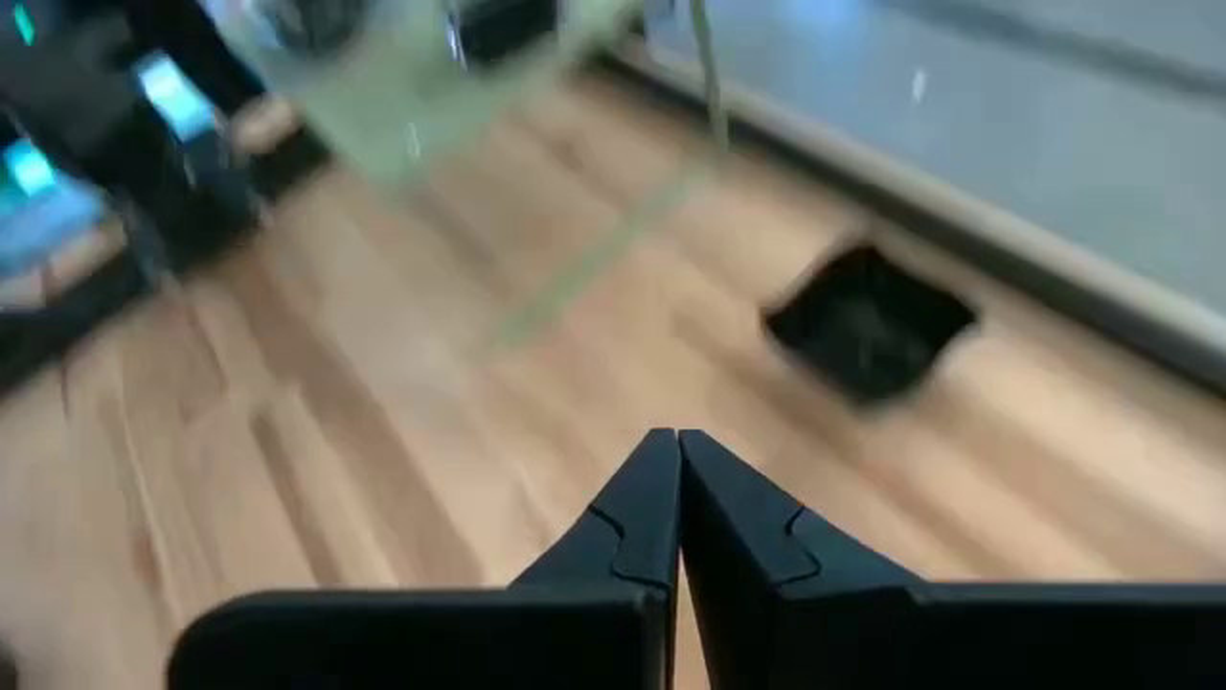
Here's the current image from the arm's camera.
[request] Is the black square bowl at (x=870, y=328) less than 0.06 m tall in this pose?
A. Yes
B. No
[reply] A.
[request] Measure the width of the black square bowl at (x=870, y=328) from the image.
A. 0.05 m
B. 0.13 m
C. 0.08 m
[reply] C.
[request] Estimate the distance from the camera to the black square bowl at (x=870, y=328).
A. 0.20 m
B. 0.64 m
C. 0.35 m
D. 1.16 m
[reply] C.
